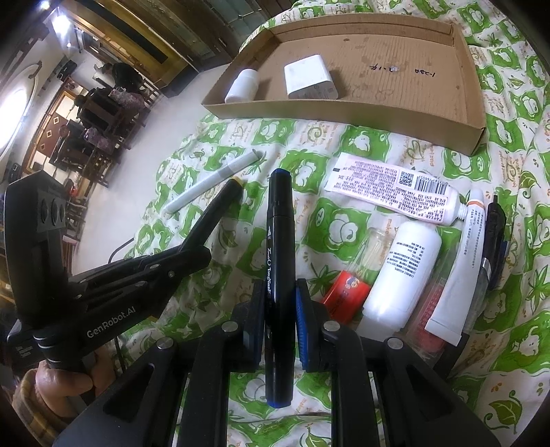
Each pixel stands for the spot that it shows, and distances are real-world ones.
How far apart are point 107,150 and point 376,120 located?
3267mm

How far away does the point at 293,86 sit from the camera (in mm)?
167

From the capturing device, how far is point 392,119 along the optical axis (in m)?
0.124

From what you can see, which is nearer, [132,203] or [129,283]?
[129,283]

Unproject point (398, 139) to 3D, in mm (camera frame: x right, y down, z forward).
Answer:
(96, -74, 136)

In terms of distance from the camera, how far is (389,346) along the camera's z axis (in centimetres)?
6.2

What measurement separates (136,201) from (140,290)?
1824 millimetres

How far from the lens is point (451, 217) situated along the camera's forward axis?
0.098 metres

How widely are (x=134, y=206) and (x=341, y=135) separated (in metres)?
1.858

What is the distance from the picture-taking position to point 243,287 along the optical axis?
161mm

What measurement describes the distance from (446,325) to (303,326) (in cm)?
7.7

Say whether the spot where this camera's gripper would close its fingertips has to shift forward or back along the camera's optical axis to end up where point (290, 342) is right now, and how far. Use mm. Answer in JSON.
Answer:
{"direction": "back", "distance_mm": 31}

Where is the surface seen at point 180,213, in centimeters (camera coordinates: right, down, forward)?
(-11.0, -2.2, 22.3)

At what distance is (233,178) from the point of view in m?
0.201

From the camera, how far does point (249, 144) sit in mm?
206

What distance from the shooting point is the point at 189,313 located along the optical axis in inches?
6.83

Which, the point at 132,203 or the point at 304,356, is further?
the point at 132,203

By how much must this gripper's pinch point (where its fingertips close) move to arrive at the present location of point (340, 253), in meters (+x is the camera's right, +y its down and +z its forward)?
(0.042, -0.022, 0.009)

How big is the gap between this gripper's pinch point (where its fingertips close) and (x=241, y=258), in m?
0.054

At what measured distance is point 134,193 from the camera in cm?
157.1

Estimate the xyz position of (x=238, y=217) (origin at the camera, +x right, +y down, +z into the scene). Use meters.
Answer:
(-0.034, -0.013, 0.184)

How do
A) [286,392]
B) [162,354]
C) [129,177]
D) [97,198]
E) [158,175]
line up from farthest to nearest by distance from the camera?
[97,198]
[129,177]
[158,175]
[286,392]
[162,354]

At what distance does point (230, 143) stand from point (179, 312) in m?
0.187

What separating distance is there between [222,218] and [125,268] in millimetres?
100

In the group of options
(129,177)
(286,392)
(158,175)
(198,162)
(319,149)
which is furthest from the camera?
(129,177)

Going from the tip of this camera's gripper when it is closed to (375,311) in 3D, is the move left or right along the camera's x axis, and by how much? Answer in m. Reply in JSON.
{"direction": "right", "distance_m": 0.053}
